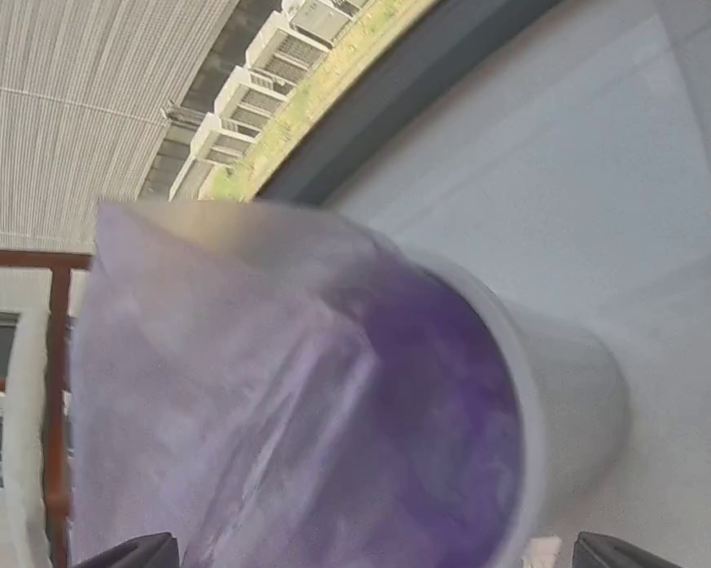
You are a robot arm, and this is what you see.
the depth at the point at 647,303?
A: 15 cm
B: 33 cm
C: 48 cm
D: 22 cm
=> B
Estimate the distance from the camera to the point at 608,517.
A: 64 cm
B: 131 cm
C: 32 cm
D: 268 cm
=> C
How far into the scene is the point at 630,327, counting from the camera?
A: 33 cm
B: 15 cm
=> A
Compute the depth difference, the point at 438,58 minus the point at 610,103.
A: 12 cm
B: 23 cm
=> A
